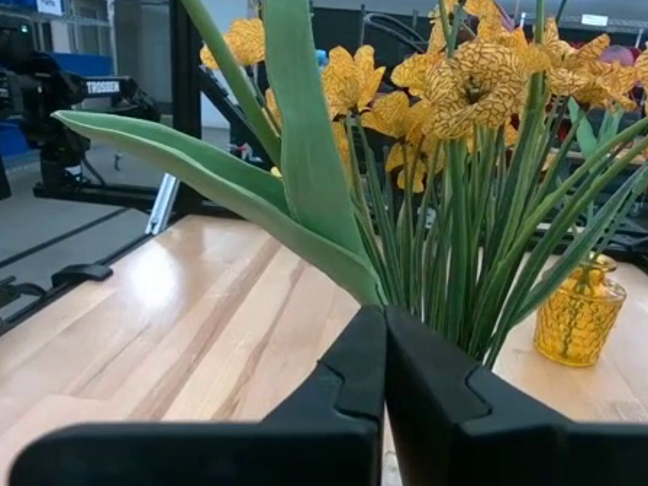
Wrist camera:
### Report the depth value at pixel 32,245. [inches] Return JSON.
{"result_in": 112.2}

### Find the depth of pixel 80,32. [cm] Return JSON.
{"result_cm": 395.5}

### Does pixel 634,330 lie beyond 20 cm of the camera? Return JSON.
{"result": true}

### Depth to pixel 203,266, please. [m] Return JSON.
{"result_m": 0.593}

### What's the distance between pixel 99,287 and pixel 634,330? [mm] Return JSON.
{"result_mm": 592}

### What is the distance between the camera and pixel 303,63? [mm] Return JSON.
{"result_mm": 110}

